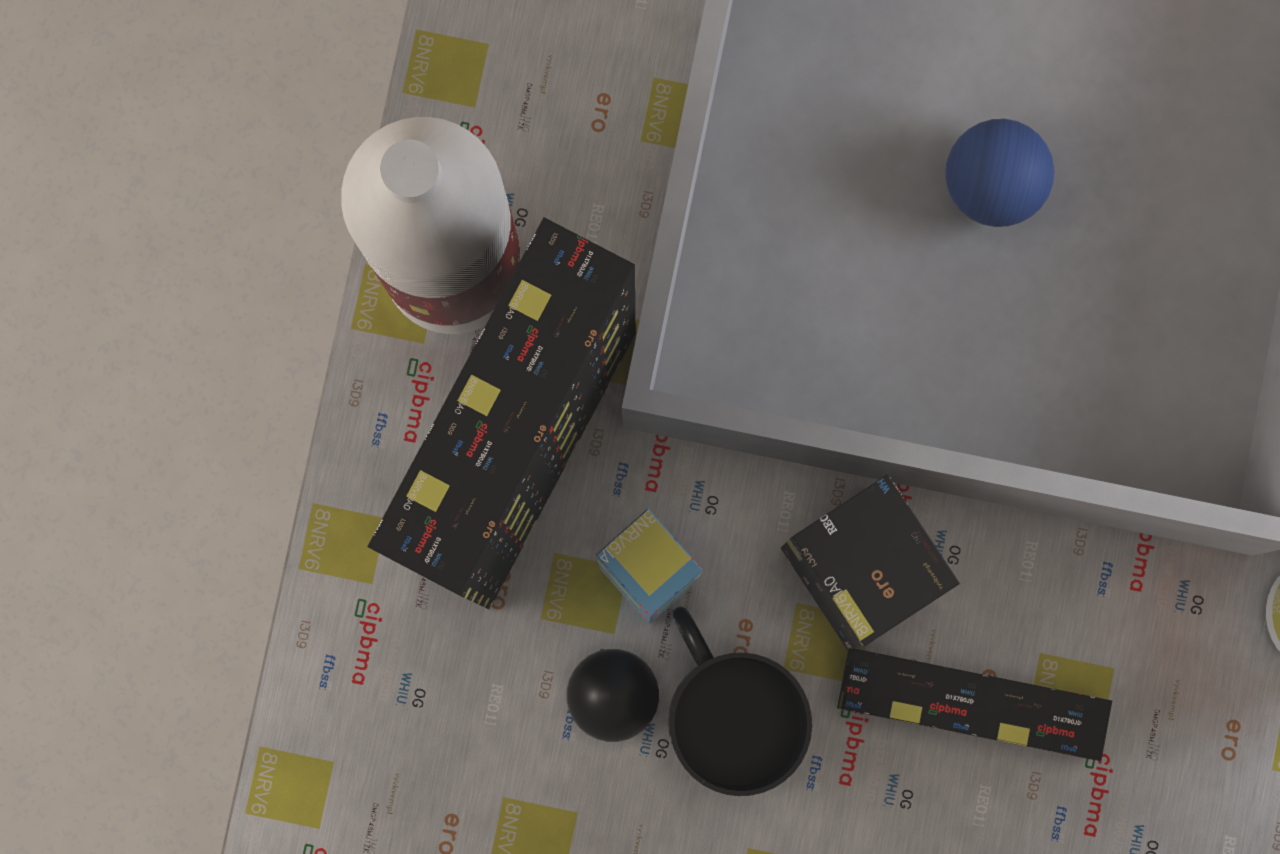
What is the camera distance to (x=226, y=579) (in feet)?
7.62

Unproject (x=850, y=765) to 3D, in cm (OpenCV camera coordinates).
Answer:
(13.0, 20.9, 161.3)

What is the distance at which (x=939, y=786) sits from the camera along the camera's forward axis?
63.46 inches

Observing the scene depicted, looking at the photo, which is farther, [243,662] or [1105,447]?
[243,662]

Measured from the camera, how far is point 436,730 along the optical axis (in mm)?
1615

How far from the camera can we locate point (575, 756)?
1.61 m

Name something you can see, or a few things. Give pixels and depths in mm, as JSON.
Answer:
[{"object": "bottle", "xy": [432, 222], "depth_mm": 1371}, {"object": "ball", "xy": [612, 695], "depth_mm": 1561}]

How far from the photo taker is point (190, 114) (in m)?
2.36

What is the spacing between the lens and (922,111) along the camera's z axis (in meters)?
1.65

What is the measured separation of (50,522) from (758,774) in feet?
3.10

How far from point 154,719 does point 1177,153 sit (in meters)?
1.10

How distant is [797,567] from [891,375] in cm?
13.9

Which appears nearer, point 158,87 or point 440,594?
point 440,594

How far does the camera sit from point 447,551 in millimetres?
1350

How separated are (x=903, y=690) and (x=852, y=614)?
9.9cm

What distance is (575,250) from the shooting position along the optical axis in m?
1.37

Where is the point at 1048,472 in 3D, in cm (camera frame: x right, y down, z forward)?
(23.6, 2.6, 151.0)
